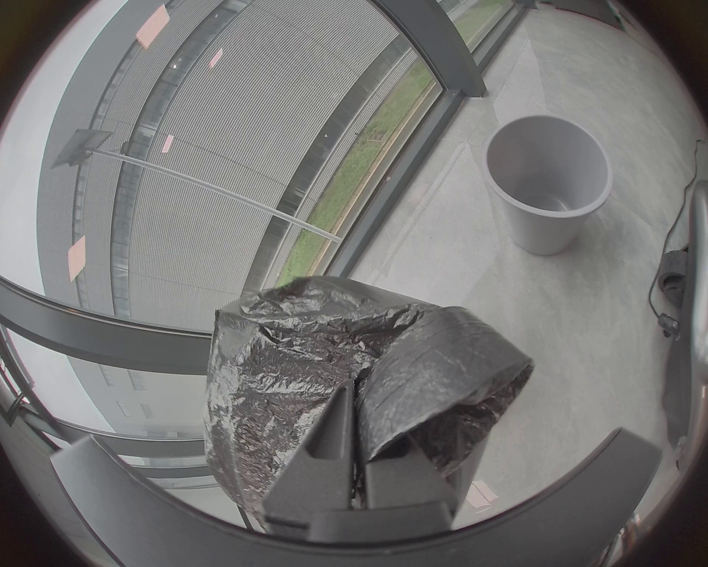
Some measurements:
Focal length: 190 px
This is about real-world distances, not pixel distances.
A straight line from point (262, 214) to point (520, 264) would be 73.5 cm long.
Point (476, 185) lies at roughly 47.9 cm from the camera.
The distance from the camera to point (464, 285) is 46.9 cm.
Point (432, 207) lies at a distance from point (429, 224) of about 6.4 cm.
